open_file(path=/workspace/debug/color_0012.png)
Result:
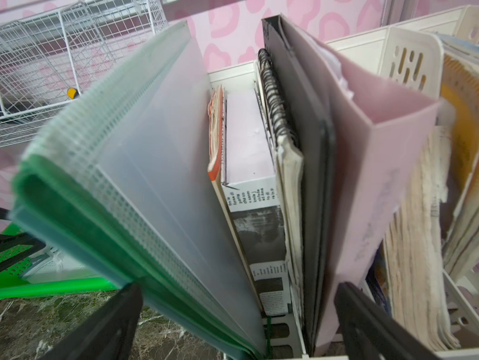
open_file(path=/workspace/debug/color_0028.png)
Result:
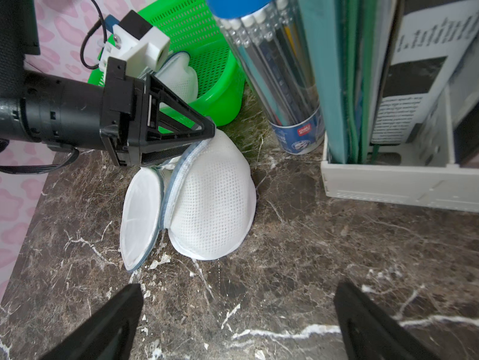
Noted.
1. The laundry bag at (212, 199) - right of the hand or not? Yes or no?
no
